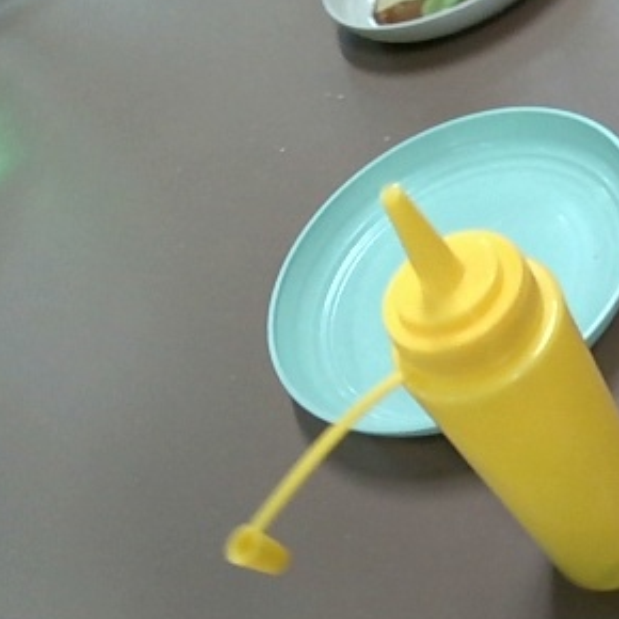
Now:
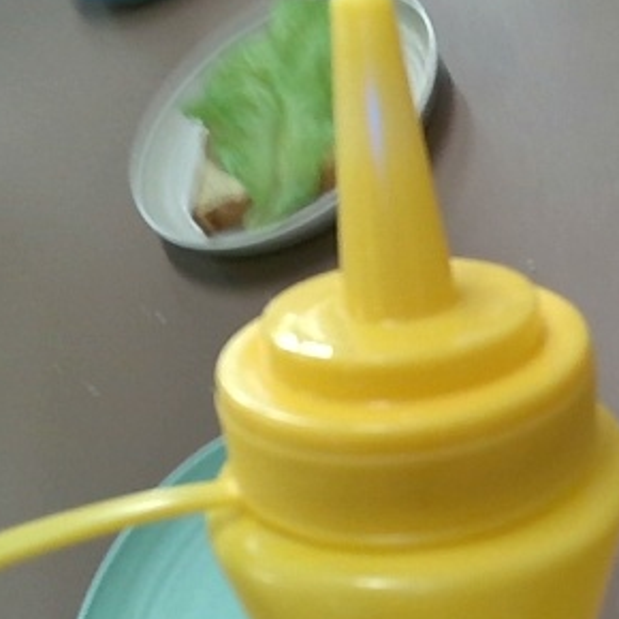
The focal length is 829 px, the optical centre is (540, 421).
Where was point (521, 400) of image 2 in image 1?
moved
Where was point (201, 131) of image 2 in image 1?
out of view
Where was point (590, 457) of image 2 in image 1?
moved
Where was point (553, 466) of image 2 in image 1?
moved
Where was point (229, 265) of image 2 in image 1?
[399, 56]
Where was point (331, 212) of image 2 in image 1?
[493, 2]
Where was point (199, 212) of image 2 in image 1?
[378, 9]
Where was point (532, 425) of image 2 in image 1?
moved
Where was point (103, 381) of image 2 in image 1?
[288, 141]
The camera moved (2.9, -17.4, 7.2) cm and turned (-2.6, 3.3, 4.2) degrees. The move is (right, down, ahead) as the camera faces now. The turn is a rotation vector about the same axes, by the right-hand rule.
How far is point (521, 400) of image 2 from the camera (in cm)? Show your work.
Match in image 1: it moved, so can't triangulate
Depth by eye ~ 7.7 cm
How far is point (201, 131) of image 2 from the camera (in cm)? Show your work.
Match in image 1: out of view, so can't triangulate
Depth by eye ~ 49.2 cm
